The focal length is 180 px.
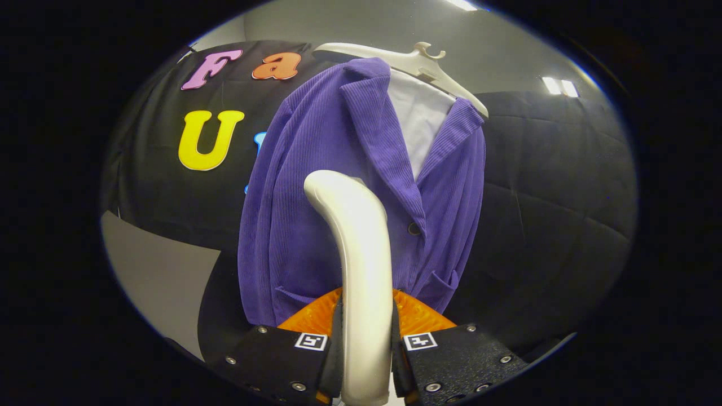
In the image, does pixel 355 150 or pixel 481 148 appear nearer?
pixel 355 150

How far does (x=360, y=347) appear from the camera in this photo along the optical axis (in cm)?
7.6

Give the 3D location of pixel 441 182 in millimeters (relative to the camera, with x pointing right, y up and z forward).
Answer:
(113, 48, 260)

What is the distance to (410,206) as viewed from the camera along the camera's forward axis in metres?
0.230

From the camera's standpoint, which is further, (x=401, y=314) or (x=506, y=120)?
(x=506, y=120)

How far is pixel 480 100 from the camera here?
28.30 inches

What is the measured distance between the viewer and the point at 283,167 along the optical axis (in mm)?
188

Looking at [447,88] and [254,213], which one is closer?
[254,213]

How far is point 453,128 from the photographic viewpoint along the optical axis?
0.239 m

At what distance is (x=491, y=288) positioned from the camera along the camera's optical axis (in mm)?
558

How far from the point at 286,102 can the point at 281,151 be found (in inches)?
3.21

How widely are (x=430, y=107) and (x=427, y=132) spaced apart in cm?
5.5

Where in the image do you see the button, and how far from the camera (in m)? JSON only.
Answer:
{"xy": [414, 228], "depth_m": 0.255}

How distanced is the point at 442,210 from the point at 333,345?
0.860ft

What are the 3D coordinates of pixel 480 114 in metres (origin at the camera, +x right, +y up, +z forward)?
(0.268, 0.257, 0.315)

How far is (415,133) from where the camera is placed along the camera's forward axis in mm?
244

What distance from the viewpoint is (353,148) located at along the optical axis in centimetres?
20.7

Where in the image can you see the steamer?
(361, 265)

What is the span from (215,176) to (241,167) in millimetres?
131
